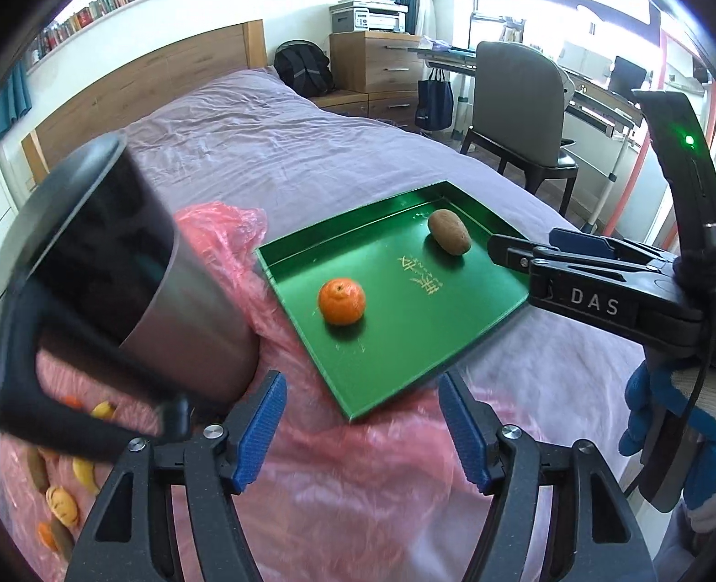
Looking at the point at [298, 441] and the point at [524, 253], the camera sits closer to the point at [524, 253].
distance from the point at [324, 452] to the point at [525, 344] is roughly 8.5 inches
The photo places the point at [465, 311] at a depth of 11.1 inches.
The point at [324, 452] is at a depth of 7.6 inches.
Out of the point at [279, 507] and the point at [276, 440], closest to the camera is the point at [279, 507].
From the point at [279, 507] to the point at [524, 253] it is 9.4 inches.
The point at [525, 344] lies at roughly 9.7 inches from the camera.
